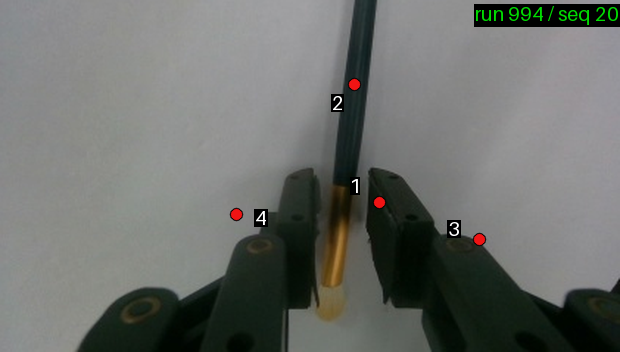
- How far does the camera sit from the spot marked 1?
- 8.2 centimeters
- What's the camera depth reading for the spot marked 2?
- 10.3 centimeters
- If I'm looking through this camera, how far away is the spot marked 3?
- 12.1 centimeters
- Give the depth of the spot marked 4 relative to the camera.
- 11.3 centimeters
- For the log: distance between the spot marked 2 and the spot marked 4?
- 6.0 centimeters
